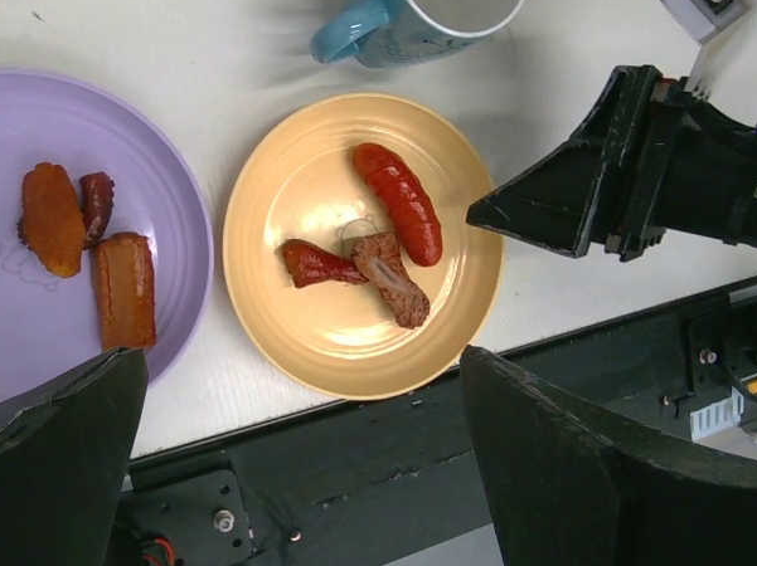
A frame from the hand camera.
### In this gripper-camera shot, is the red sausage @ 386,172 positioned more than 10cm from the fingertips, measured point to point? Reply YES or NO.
YES

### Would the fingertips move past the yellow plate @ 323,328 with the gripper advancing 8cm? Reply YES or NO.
NO

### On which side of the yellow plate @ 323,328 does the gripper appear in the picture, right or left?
left

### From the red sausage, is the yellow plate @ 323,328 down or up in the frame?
down

